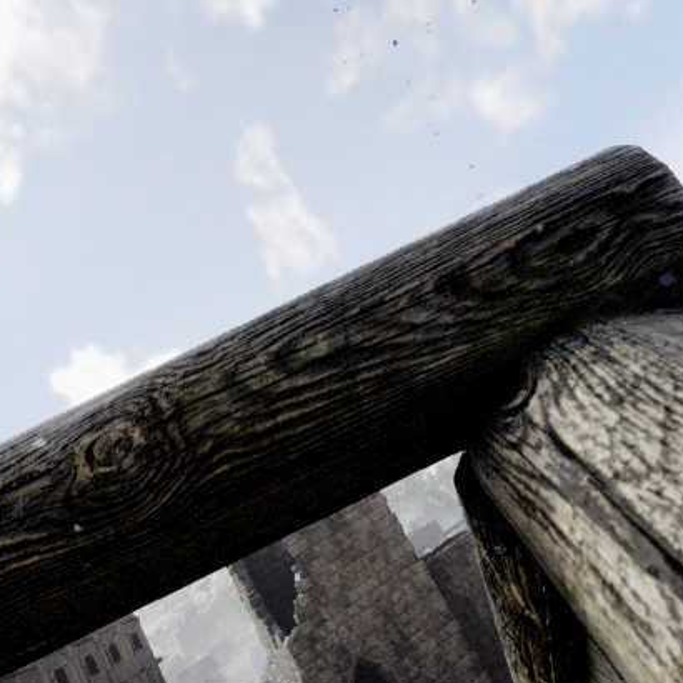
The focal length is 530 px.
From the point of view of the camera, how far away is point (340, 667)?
61.3ft

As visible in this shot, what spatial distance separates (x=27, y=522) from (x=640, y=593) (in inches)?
38.6

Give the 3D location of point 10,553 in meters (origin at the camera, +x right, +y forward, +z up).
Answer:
(-0.59, 0.97, -0.38)

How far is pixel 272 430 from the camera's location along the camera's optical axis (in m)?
0.93

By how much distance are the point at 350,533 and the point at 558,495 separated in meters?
21.7

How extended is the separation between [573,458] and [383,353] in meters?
0.36

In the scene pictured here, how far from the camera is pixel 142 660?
3018 centimetres

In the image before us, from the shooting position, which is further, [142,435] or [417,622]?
[417,622]

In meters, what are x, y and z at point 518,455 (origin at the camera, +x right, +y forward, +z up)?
(0.27, 0.81, -0.18)

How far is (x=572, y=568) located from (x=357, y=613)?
844 inches

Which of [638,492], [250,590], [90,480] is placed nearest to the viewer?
[638,492]

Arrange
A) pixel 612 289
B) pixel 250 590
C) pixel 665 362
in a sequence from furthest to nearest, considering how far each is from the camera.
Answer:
pixel 250 590 > pixel 612 289 > pixel 665 362

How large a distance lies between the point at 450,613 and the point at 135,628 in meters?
20.2

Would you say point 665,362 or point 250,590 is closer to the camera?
point 665,362

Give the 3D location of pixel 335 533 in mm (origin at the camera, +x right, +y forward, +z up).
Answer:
(-198, 20901, -7571)

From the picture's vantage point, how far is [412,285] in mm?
963

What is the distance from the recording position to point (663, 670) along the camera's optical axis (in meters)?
0.48

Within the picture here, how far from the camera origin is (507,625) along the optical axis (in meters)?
1.47

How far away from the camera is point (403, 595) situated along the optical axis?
20409mm

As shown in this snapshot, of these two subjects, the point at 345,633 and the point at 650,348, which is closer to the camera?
the point at 650,348

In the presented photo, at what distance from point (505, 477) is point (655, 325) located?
33 cm

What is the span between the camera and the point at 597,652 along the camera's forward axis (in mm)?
1259

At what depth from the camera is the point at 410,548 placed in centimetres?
2129
